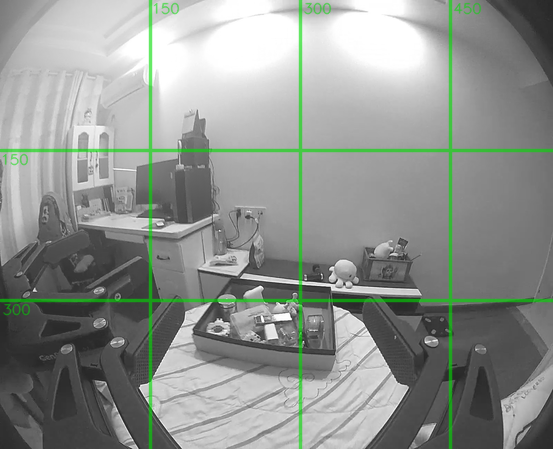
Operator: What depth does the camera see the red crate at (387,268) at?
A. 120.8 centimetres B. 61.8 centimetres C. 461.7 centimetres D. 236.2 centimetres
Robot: A
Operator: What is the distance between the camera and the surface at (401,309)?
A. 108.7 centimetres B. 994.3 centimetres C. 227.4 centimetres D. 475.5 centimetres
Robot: A
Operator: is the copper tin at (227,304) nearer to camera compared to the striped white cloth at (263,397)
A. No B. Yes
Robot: A
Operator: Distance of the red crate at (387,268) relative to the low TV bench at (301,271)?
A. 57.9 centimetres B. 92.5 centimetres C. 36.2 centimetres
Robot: A
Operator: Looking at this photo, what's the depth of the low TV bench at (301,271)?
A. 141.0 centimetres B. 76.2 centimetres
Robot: A
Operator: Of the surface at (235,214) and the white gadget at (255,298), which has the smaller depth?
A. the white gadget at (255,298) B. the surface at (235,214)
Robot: A
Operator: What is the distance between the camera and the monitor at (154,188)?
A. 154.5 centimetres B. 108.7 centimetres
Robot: A
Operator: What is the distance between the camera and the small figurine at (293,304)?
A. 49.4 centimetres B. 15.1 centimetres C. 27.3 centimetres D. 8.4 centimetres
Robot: A
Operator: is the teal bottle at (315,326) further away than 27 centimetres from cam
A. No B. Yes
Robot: B
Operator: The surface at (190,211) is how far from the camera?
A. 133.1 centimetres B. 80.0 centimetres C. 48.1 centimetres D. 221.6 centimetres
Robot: A
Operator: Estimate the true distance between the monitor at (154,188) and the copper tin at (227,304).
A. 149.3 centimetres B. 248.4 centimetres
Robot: A
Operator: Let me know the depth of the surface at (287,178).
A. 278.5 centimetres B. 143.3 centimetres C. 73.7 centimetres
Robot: B
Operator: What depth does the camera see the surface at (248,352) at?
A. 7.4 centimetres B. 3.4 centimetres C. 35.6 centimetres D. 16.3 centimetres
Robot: C
